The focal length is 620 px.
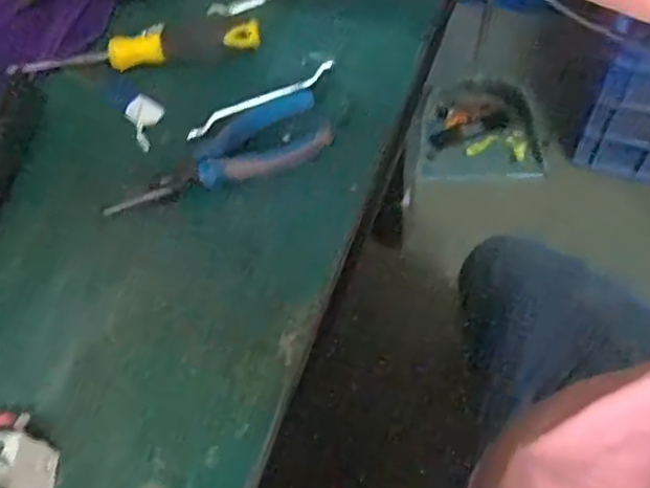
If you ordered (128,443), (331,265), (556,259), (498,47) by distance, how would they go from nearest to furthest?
(128,443), (331,265), (556,259), (498,47)

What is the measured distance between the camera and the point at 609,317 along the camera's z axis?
600mm

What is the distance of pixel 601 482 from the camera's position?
30.2 cm

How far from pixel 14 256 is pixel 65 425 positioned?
12.2cm

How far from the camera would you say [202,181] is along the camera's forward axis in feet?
1.34

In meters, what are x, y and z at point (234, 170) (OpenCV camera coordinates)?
(-0.060, -0.049, 0.408)

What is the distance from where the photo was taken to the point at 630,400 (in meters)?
0.33

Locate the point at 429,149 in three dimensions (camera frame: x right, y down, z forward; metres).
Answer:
(0.242, -0.219, 1.433)

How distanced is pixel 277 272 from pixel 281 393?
0.07 m

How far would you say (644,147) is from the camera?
1295 millimetres

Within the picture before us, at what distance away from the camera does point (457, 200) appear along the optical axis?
146.7 centimetres

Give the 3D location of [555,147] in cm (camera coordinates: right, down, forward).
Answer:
(51.7, -21.8, 139.5)

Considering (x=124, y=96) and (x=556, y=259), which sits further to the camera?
(x=556, y=259)

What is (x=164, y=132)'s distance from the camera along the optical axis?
17.51 inches

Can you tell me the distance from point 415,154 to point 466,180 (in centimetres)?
13.4

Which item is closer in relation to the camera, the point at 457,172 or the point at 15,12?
the point at 15,12

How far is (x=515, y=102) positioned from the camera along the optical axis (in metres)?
1.46

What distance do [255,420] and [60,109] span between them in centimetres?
28.2

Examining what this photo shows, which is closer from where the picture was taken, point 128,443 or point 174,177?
point 128,443

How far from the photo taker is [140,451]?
0.34 metres

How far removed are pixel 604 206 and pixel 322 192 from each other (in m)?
1.22

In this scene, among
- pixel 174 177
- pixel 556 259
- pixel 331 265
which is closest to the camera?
pixel 331 265

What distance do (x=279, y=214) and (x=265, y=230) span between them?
0.047 feet
